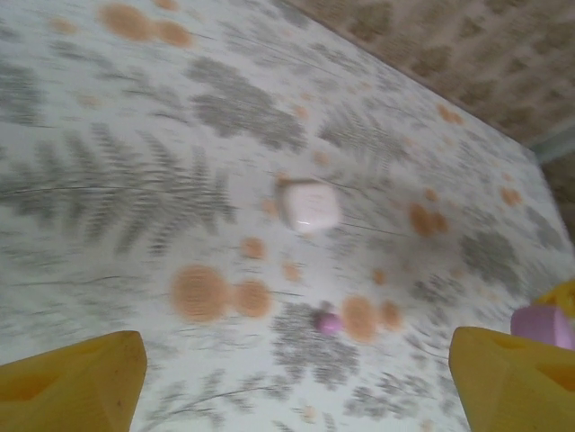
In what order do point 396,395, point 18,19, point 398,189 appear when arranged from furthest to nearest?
point 398,189, point 396,395, point 18,19

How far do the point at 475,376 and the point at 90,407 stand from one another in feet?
0.280

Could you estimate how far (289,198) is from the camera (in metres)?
0.302

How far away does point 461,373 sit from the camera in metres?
0.089

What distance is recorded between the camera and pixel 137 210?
0.241m

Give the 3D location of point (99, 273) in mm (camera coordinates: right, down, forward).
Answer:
(-117, 35, 213)

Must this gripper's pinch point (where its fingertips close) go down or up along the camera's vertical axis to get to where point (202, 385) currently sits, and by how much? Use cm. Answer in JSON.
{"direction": "down", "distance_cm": 7.3}

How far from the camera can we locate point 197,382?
0.219 metres

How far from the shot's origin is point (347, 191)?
37.2 centimetres

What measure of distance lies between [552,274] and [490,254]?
0.613 feet

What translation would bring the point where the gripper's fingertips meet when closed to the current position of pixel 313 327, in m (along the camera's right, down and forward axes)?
(0.016, 0.055, 0.189)

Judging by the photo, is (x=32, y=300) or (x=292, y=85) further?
(x=292, y=85)

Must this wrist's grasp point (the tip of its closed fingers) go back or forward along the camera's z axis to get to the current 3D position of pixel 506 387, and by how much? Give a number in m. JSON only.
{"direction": "back", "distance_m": 0.023}

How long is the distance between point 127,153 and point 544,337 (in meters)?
0.298

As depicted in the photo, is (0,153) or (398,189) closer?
(0,153)

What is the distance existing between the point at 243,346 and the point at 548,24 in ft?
2.160

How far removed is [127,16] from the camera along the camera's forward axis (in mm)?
301

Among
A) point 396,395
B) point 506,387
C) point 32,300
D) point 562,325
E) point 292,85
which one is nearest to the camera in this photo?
point 506,387

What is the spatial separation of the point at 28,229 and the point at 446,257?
0.413 m

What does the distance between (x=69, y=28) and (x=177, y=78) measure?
0.276 feet

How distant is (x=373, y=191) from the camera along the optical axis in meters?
0.397

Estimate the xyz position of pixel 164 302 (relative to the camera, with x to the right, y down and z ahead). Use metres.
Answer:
(-0.082, 0.056, 0.227)

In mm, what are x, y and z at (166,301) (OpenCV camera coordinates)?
(-81, 55, 228)

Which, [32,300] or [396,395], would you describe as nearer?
[32,300]

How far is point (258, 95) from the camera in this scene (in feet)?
1.161

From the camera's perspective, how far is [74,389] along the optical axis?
0.066 m

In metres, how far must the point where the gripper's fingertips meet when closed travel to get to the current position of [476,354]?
0.044
